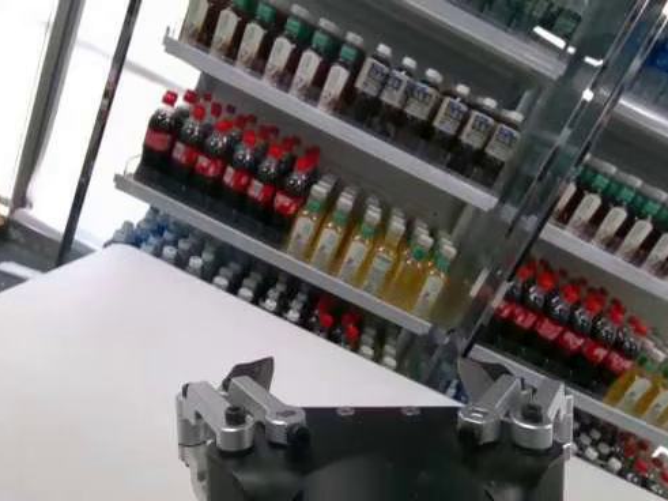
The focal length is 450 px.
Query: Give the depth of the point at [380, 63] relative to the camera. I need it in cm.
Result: Looks like 104.3 cm.
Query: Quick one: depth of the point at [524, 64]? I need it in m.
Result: That's 1.044 m.
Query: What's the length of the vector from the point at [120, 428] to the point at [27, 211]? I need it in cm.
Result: My estimate is 194.1 cm.
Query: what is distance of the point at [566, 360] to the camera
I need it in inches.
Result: About 45.9 in.
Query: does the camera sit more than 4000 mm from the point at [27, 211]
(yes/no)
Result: No
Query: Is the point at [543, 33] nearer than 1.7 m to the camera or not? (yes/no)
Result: Yes
